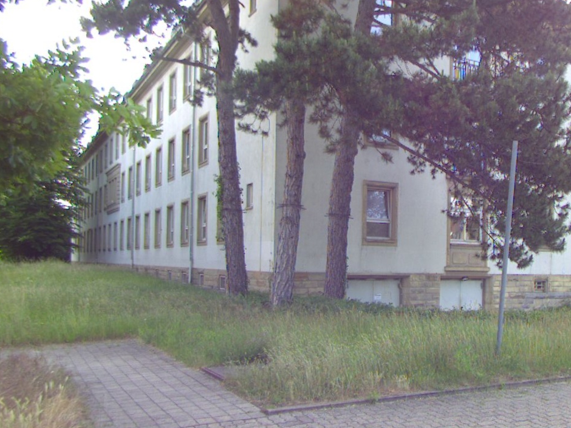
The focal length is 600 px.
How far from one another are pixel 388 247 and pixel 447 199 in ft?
12.2

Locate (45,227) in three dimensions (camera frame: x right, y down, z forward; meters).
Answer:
(-18.00, 1.08, 47.56)

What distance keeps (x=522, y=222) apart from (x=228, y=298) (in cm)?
749

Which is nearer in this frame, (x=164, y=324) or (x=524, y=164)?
(x=164, y=324)

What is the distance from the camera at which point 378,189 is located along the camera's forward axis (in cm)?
2424

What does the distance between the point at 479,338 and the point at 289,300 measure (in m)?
6.09

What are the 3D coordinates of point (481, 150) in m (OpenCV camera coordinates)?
(5.28, -1.66, 15.80)

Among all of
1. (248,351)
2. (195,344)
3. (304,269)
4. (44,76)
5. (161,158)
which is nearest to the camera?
(44,76)

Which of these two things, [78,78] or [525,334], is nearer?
[78,78]

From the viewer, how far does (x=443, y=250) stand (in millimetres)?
22935

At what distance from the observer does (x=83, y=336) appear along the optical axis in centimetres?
1045

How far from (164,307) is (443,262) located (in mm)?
12821

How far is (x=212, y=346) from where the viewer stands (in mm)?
7960

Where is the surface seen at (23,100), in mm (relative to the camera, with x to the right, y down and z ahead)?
(-1953, -814, 4813)

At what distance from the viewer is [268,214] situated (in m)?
20.2

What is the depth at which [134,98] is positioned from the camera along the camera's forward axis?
509 cm

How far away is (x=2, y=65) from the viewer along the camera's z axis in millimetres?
5105

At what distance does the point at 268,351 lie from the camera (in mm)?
7658

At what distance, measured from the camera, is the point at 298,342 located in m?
7.56

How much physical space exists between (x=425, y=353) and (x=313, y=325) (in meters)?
2.44

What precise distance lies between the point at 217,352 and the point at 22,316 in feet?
14.8

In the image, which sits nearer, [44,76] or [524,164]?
[44,76]

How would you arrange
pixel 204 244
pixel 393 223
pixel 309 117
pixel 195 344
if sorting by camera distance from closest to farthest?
pixel 195 344
pixel 309 117
pixel 393 223
pixel 204 244
